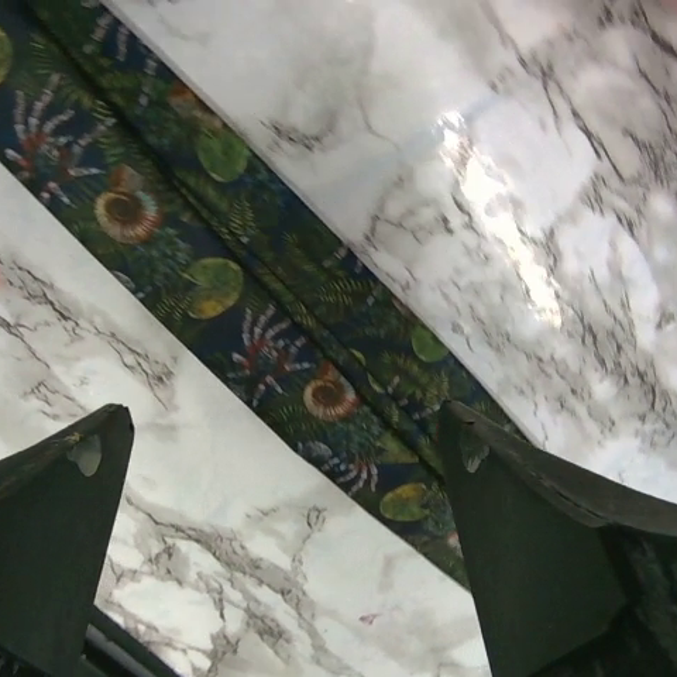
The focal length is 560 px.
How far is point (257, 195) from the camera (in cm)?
17.0
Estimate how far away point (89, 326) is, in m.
0.199
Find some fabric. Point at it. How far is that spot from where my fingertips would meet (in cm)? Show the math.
Where the fingertips would meet: pixel (281, 414), depth: about 14.9 cm
Fabric: pixel (76, 106), depth: about 15.6 cm
Ahead = object depth - fingertip depth = 15.6 - 14.9 = 0.7 cm
Right of the fingertips: about -5.9 cm
Down from the fingertips: about -8.6 cm
Distance = sqrt(ahead^2 + right^2 + down^2) = sqrt(0.7^2 + (-5.9)^2 + (-8.6)^2) = 10.5 cm
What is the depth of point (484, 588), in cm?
11.5
